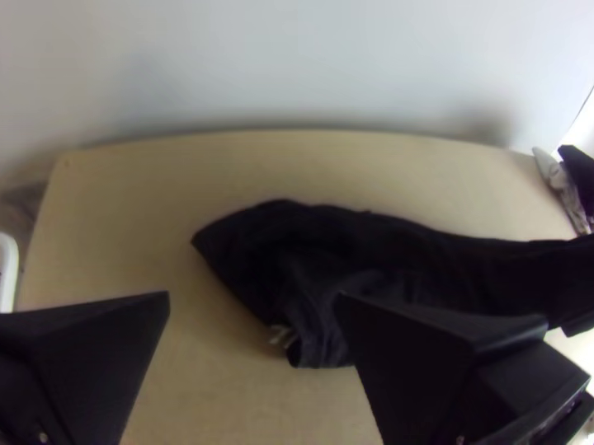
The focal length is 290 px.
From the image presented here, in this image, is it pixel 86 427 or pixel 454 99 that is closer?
pixel 86 427

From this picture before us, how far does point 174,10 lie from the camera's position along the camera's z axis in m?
0.301

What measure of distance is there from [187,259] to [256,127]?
342 mm

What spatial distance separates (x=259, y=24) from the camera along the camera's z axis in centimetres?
35.8

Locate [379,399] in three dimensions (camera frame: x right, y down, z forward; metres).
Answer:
(0.029, 0.055, 0.075)

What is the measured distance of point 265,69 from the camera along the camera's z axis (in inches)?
16.90

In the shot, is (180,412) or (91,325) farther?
(180,412)

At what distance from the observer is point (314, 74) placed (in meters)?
0.456

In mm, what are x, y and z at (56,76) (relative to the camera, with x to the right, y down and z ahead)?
(-396, -261, 306)

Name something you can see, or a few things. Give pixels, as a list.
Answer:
- t-shirt [388,247]
- white basket [7,272]

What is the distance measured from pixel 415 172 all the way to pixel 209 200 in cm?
30.3

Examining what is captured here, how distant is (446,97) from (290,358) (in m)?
0.617

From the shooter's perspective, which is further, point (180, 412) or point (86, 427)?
point (180, 412)

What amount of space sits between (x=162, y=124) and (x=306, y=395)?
1.625 ft

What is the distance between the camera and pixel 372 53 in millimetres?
434

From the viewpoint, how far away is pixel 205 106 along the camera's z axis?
0.462 meters

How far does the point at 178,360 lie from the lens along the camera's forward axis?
0.221 meters

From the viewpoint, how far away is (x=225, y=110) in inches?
18.93
